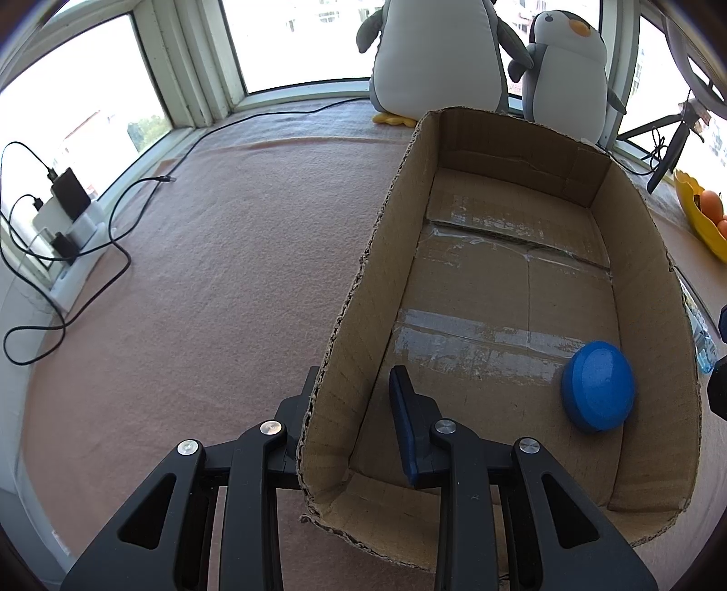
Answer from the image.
Q: At what distance from the camera does pixel <130, 392> appear? Answer in centimetres. Answer in JSON.
A: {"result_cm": 14.1}
Q: Report the depth value at pixel <460, 182>. Answer in centimetres. Answer in JSON.
A: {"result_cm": 20.7}
Q: How much further away from here is pixel <303, 326> than pixel <345, 397>? Answer in centimetres. Answer in JSON.
A: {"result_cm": 6.4}
Q: How big is the depth gap between pixel <283, 95> and pixel <538, 277>? Answer in centimetres. Answer in JSON.
A: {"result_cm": 23.6}
Q: What's the depth of pixel <475, 226> in this frame? Answer in centimetres. Answer in JSON.
A: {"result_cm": 17.8}
